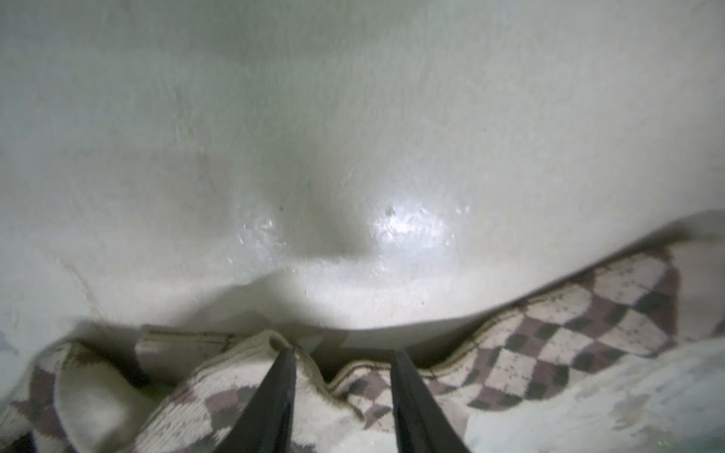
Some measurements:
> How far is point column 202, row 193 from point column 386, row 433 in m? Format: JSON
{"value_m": 0.179}
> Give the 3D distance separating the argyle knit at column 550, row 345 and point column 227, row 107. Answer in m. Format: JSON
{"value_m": 0.185}
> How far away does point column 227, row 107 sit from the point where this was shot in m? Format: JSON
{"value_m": 0.077}
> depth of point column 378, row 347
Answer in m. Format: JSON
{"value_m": 0.129}
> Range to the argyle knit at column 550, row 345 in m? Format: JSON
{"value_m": 0.138}
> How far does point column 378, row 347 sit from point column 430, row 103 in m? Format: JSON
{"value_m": 0.108}
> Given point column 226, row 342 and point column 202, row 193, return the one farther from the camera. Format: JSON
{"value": "point column 226, row 342"}
